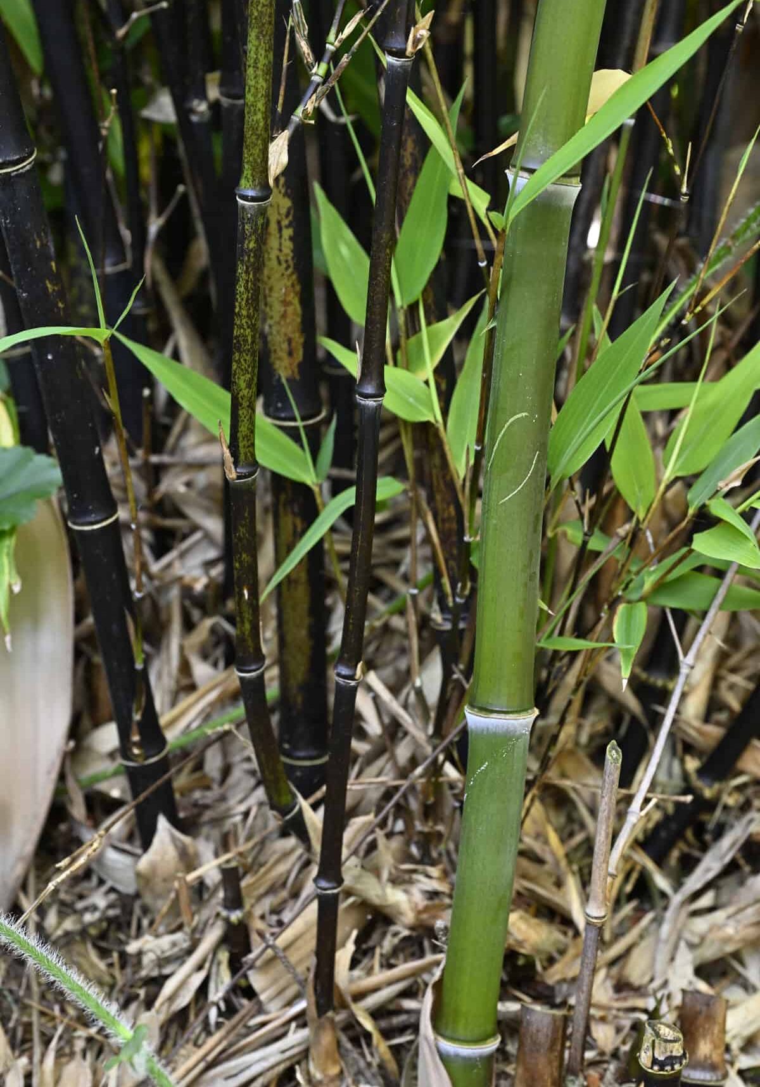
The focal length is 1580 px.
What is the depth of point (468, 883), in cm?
69.1
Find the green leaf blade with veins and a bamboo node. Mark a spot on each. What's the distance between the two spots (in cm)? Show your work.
Green leaf blade with veins: at (600, 394), depth ~ 66.0 cm
Bamboo node: at (500, 721), depth ~ 66.1 cm
Difference across the image ~ 14.3 cm
Depth difference = 66.1 - 66.0 = 0.1 cm
Straight-line distance = sqrt(difference across the image**2 + depth difference**2) = sqrt(14.3**2 + 0.1**2) = 14.3 cm
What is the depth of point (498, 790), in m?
0.675
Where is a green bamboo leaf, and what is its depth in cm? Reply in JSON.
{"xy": [424, 221], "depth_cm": 72.2}
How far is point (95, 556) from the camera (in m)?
0.795
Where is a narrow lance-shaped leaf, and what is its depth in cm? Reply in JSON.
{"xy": [629, 634], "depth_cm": 71.6}
